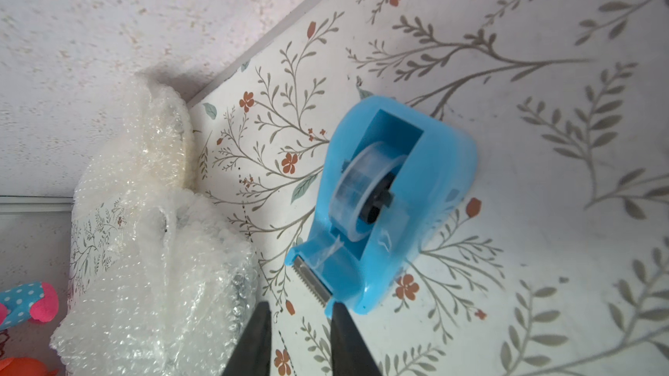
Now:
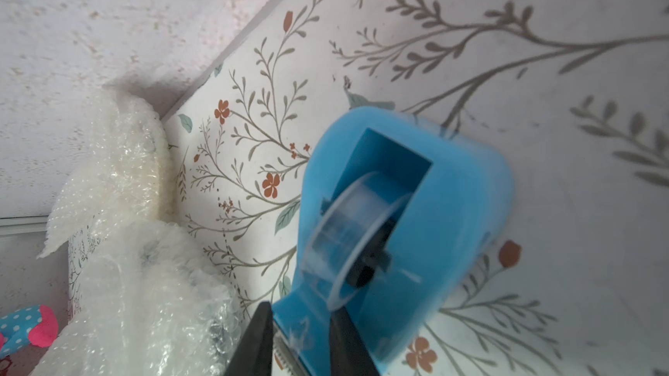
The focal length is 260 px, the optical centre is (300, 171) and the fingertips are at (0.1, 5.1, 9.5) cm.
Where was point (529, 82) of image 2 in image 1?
[491, 86]
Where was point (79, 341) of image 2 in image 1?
[107, 295]
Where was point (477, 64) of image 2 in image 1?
[457, 72]
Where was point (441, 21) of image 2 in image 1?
[433, 39]
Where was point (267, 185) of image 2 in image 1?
[286, 163]
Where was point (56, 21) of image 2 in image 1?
[109, 13]
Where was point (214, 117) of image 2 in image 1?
[238, 106]
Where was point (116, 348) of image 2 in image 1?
[157, 286]
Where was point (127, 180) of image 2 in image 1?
[158, 156]
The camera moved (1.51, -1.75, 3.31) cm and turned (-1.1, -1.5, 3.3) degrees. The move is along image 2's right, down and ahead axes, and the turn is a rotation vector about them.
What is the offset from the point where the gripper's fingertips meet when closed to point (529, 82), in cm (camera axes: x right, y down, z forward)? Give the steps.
Same point in image 1: (491, 86)
Lens distortion: small
Without the rotation = (491, 86) rotated by (1.1, 1.5, -3.3) degrees = (498, 67)
Parallax in x = 498 − 529 = -31 px
Pixels from centre = 498 − 300 = 198 px
Depth = (focal length × move right − pixels from centre × move ahead) / parallax = (260 × 1.51 − 198 × 3.31) / (-31) = (392.6 − 655.38) / (-31) = -262.78 / (-31) = 8.5 cm
Right of the camera ≈ 7.5 cm
Down from the camera ≈ -2.7 cm
Offset = (right, down, depth) − fingertips = (7.5, -2.7, 8.5) − (0.1, 5.1, 9.5) = (7.4, -7.8, -1.0) cm
Between the fingers? no
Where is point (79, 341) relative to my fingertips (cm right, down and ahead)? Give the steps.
Same point in image 1: (107, 295)
Lens distortion: small
Without the rotation = (107, 295) rotated by (1.1, 1.5, -3.3) degrees = (126, 297)
Parallax in x = 126 − 79 = 47 px
Pixels from centre = 126 − 300 = -174 px
Depth = (focal length × move right − pixels from centre × move ahead) / parallax = (260 × 1.51 − (-174) × 3.31) / 47 = (392.6 − (-575.94)) / 47 = 968.54 / 47 = 20.6 cm
Right of the camera ≈ -17.5 cm
Down from the camera ≈ 12.6 cm
Offset = (right, down, depth) − fingertips = (-17.5, 12.6, 20.6) − (0.1, 5.1, 9.5) = (-17.6, 7.5, 11.1) cm
Between the fingers? no
